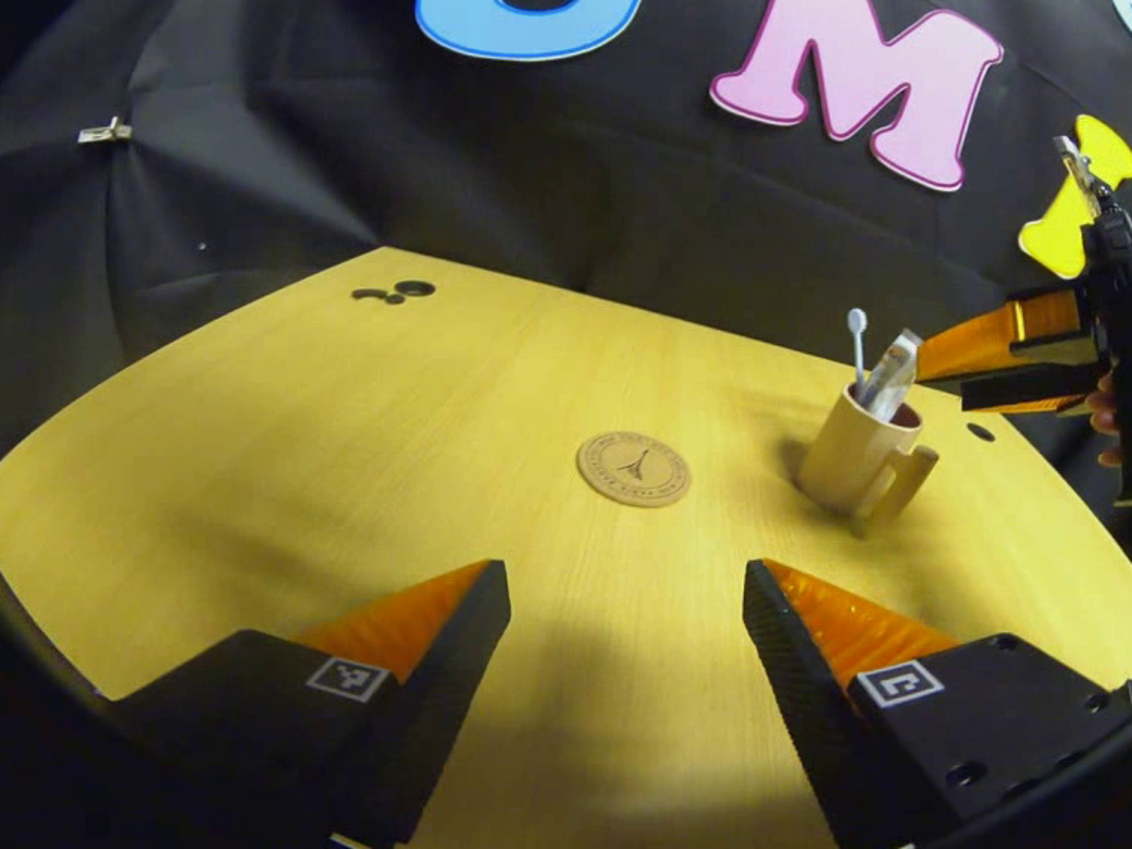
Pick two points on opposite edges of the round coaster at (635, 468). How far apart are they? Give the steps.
Real size: about 8.7 cm
Edges: (580, 449), (688, 489)
Size in the image = sqrt((688 - 580)^2 + (489 - 449)^2) = 115 px
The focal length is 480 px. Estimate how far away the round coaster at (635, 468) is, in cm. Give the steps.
Depth = focal length * real size / size in the image = 480 * 8.7 / 115 = 36.3 cm
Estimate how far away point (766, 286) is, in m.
0.624
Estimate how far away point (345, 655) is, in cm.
7.4
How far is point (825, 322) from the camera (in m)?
0.633
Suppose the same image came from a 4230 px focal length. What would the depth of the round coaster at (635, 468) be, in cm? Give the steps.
Depth = focal length * real size / size in the image = 4230 * 8.7 / 115 = 320.0 cm
